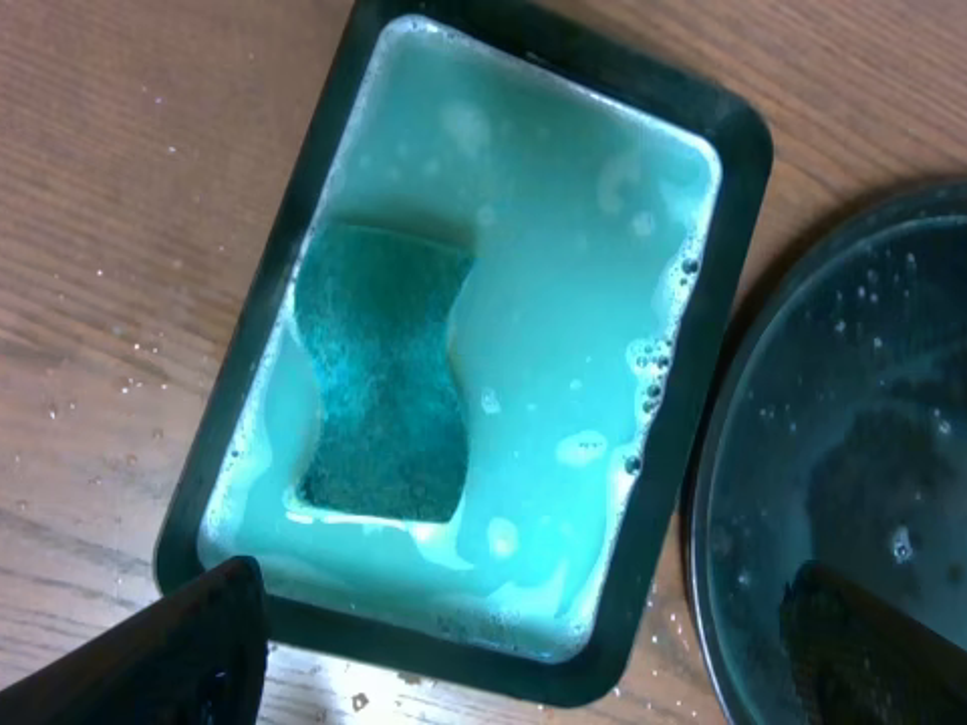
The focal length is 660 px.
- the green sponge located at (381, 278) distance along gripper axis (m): 0.175
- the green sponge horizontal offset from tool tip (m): left 0.057
